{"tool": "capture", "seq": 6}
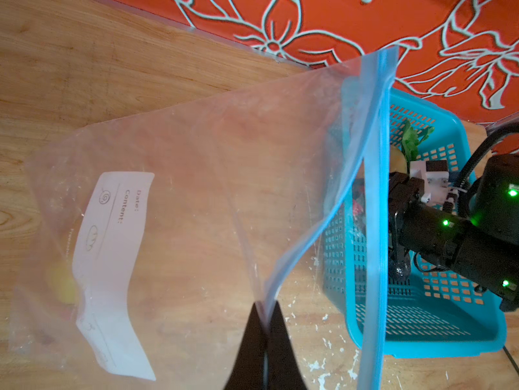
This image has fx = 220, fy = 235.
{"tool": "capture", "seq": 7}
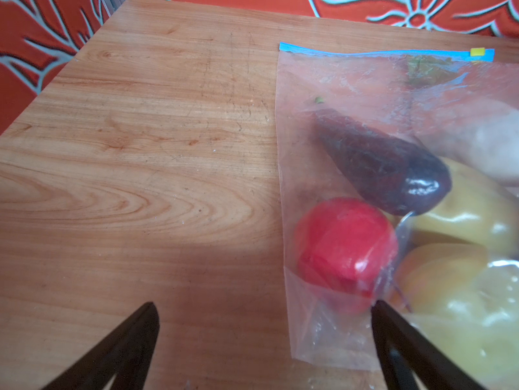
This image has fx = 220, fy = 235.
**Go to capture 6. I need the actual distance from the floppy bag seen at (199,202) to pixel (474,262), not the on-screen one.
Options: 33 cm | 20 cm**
33 cm

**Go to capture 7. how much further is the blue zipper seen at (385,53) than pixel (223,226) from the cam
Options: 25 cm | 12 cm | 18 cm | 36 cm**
12 cm

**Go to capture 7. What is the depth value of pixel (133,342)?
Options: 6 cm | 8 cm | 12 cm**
8 cm

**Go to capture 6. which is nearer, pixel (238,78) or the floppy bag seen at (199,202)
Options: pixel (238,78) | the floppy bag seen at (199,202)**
the floppy bag seen at (199,202)

